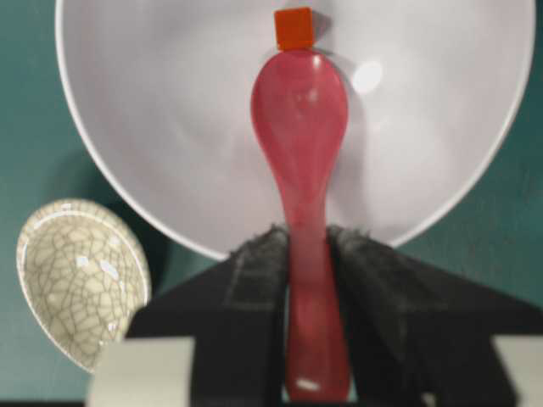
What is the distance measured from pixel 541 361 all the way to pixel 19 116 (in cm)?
25.3

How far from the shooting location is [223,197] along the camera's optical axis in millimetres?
219

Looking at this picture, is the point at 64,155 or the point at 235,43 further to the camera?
the point at 64,155

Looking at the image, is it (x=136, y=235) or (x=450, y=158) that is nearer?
(x=450, y=158)

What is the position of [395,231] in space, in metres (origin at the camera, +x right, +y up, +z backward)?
(0.045, -0.007, -0.194)

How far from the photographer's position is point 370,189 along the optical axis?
0.216m

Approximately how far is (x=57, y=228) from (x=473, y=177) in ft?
0.590

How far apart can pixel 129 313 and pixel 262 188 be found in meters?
0.100

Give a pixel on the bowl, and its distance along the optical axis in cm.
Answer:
[153,126], 21.7 cm

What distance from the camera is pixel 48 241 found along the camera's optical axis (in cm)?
25.7

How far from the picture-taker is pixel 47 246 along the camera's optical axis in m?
0.258

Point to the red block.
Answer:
(294,27)

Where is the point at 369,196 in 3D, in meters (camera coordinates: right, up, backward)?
(0.039, 0.006, -0.214)

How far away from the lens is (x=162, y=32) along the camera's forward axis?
0.219 m

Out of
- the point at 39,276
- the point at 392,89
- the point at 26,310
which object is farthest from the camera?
the point at 26,310

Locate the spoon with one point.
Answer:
(298, 119)

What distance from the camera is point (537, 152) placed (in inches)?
9.71

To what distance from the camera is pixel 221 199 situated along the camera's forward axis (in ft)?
0.718

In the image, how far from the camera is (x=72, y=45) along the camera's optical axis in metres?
0.185
